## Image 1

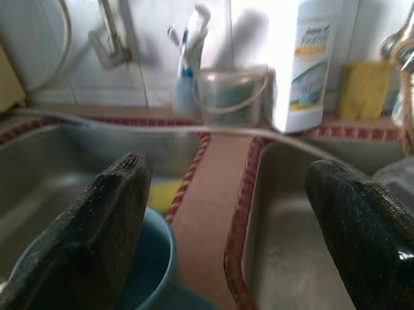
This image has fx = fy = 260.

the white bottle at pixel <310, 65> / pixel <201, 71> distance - 177 millimeters.
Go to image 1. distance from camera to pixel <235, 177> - 336 millimeters.
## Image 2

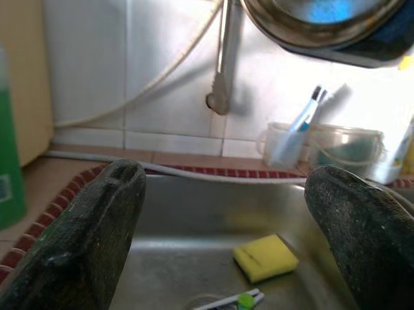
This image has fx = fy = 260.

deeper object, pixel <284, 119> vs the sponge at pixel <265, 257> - Pixel <284, 119>.
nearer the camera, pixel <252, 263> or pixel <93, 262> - Pixel <93, 262>.
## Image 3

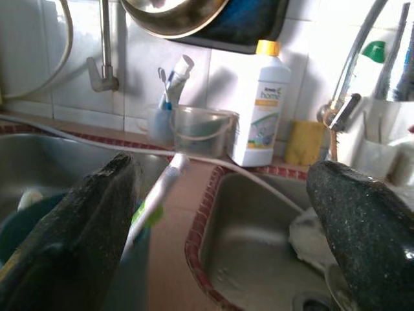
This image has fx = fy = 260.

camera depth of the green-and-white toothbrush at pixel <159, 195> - 124 millimeters.
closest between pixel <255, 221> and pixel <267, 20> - Pixel <267, 20>.
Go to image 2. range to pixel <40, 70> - 384 millimeters.
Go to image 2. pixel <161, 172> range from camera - 436 millimeters.
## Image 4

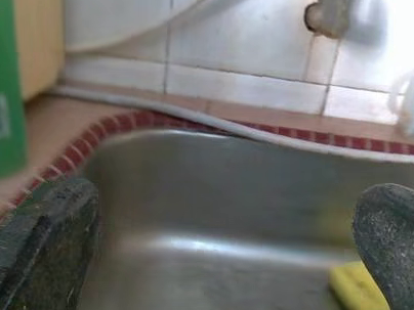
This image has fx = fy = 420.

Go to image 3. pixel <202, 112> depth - 460 millimeters.
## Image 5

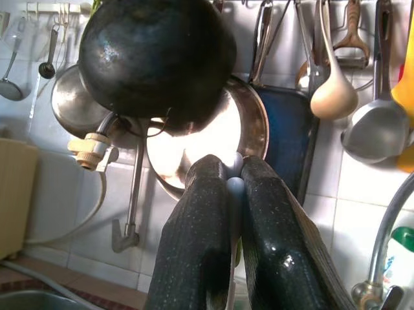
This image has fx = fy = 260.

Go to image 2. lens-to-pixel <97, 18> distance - 421 millimeters.
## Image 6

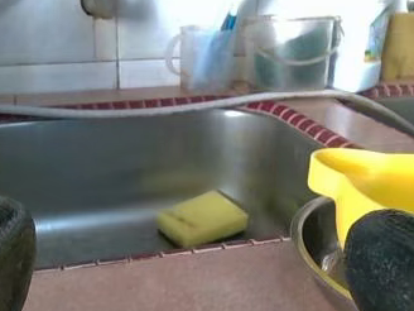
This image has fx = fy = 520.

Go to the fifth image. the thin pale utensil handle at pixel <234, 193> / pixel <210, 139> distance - 408 millimeters.
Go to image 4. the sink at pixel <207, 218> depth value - 458 millimeters.
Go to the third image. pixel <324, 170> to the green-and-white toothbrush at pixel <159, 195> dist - 74 millimeters.
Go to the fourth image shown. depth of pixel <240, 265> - 456 millimeters.
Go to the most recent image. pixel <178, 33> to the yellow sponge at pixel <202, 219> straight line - 249 millimeters.
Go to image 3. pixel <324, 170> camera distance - 91 millimeters.
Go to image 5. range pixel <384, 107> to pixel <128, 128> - 488 millimeters.
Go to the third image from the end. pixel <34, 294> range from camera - 66 millimeters.
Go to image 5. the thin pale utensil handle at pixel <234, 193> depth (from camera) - 77 millimeters.
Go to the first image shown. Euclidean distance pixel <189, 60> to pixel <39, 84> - 407 millimeters.
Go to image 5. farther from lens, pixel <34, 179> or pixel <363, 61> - Pixel <34, 179>.
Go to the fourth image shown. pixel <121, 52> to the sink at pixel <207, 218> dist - 217 millimeters.
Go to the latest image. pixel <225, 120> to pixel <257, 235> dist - 147 millimeters.
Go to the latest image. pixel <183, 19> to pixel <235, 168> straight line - 208 millimeters.
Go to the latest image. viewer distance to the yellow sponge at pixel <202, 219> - 618 millimeters.
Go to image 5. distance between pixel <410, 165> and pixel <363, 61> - 213 millimeters.
